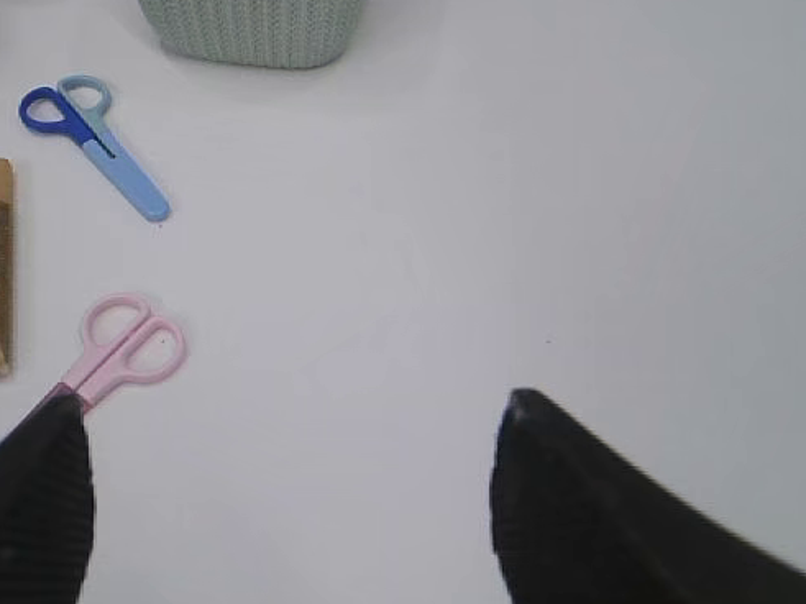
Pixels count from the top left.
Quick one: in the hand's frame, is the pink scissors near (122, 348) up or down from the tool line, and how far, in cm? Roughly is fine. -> You'd move 12 cm down.
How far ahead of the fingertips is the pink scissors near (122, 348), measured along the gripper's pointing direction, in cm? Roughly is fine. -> Still 22 cm.
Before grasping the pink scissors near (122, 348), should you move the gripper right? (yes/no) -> No
